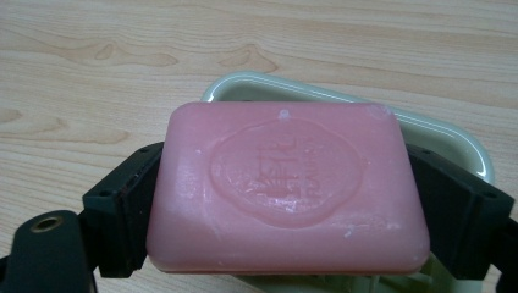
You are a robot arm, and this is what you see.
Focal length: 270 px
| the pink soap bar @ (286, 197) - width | 50 mm |
